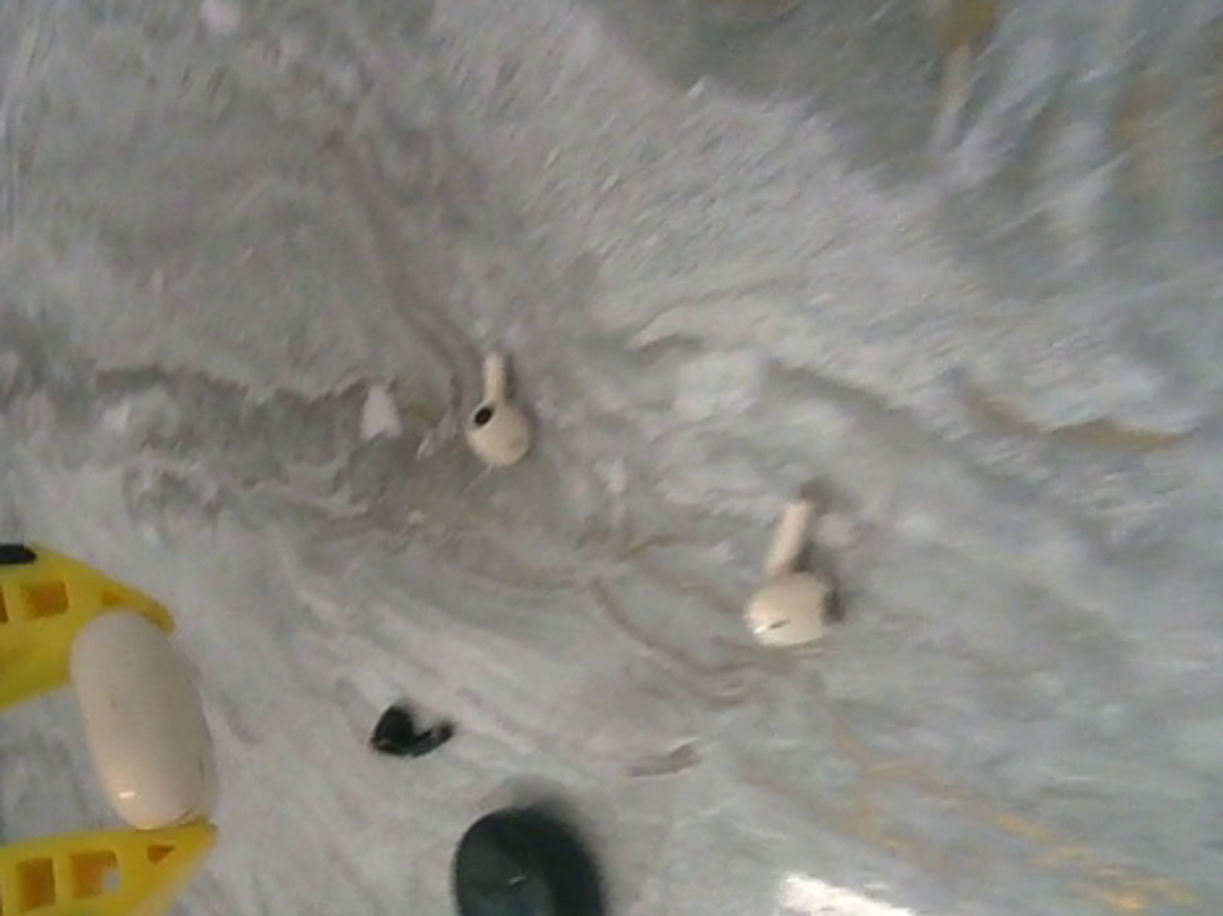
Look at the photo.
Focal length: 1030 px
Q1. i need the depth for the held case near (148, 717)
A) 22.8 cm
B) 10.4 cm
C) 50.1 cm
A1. A) 22.8 cm

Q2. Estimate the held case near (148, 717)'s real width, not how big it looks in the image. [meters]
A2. 0.026 m

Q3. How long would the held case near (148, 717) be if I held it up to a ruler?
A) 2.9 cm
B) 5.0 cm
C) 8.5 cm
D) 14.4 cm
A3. B) 5.0 cm

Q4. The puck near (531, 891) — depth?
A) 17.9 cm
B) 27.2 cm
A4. B) 27.2 cm

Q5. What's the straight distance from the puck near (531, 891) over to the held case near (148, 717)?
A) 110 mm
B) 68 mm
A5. A) 110 mm

